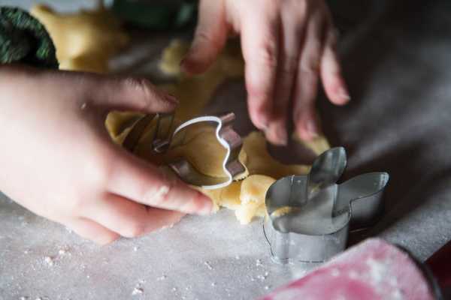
- How much jaw opening does the metal cookie cutter at (320, 210) require, in millimeters?
- 37 millimetres
